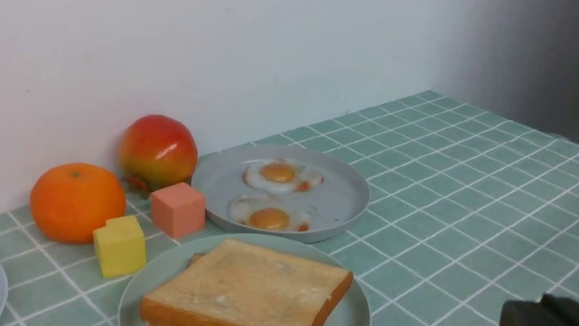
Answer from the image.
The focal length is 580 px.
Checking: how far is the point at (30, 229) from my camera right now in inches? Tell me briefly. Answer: The depth of the point at (30, 229) is 21.2 inches.
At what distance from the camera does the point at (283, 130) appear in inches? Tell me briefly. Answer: In this image, the depth of the point at (283, 130) is roughly 30.6 inches.
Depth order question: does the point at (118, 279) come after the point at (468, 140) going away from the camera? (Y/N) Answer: N.
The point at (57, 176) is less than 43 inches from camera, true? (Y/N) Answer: Y.
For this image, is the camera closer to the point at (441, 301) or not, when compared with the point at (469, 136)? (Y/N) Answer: Y.
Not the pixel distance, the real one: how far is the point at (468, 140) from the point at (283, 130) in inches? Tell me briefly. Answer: The estimated distance from the point at (283, 130) to the point at (468, 140) is 10.2 inches.
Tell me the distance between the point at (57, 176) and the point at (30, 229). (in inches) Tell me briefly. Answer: The point at (57, 176) and the point at (30, 229) sit about 2.6 inches from each other.
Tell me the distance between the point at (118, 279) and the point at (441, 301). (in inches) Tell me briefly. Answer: Measured in 3D, the distance from the point at (118, 279) to the point at (441, 301) is 10.7 inches.
